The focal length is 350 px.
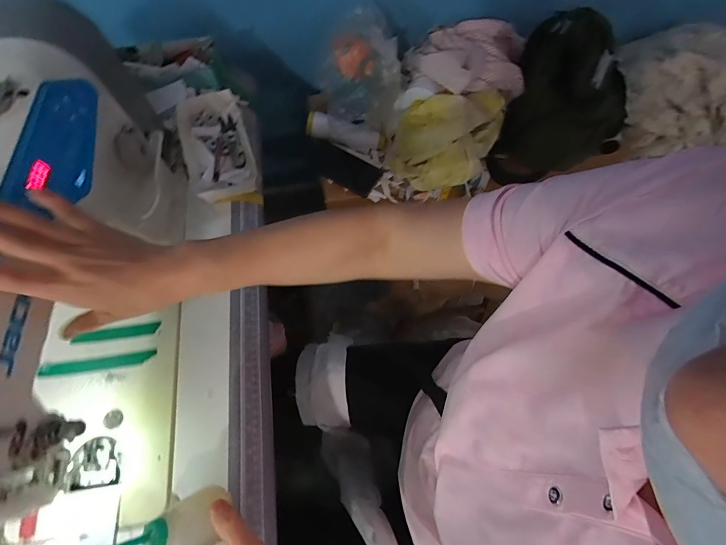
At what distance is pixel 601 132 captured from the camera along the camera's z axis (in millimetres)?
661

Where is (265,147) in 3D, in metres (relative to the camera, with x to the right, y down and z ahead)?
(-0.269, -0.346, 0.970)

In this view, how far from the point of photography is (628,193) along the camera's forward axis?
215 mm

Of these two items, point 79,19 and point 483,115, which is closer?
point 79,19

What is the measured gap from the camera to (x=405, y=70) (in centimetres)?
76.5

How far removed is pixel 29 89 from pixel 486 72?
0.697 m

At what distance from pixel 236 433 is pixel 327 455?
310 mm

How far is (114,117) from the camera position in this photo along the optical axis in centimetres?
42.9

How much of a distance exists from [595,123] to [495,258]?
517 mm

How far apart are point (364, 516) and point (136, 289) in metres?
0.456

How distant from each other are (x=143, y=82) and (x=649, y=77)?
3.317 ft

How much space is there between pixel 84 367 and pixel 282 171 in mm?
732

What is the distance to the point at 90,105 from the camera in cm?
37.7

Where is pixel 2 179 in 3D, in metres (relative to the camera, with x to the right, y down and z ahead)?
(-0.302, -0.078, 0.293)

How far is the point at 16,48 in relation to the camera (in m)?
0.342

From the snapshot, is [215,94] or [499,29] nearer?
[215,94]

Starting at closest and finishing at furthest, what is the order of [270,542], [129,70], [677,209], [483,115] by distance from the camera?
[677,209] → [270,542] → [129,70] → [483,115]

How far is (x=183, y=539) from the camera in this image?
303mm

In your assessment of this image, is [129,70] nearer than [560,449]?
No

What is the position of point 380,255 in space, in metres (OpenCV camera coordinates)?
(0.018, -0.018, 0.363)

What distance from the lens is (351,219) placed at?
354 millimetres

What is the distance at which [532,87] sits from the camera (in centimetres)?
67.7

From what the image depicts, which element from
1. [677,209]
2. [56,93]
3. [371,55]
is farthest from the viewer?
[371,55]
